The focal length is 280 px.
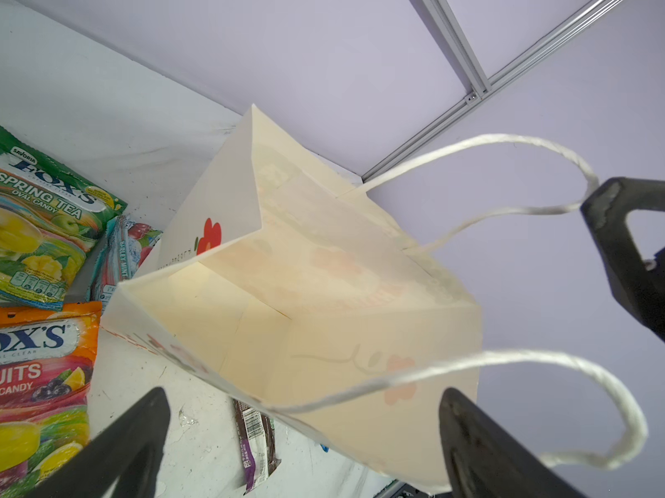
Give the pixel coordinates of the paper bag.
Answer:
(326,293)

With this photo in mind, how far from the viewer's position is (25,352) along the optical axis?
214mm

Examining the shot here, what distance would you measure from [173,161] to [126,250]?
188 mm

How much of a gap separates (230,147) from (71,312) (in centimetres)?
26.3

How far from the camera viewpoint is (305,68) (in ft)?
1.91

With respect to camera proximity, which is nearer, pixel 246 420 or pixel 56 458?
pixel 56 458

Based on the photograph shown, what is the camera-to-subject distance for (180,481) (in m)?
0.29

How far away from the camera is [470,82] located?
716 mm

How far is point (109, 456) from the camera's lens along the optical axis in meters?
0.06

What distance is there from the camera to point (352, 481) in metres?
0.45

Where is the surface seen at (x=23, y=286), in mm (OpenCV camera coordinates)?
(-276, 31, 227)

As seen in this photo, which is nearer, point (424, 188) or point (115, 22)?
point (115, 22)

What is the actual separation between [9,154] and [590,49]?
1.03 m

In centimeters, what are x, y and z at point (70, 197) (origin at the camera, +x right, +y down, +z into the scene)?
(-28.8, -5.3, 28.3)

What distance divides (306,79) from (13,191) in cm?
52.8

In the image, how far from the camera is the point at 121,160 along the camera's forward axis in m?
0.37

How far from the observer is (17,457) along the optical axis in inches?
7.49

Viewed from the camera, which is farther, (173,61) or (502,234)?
(502,234)
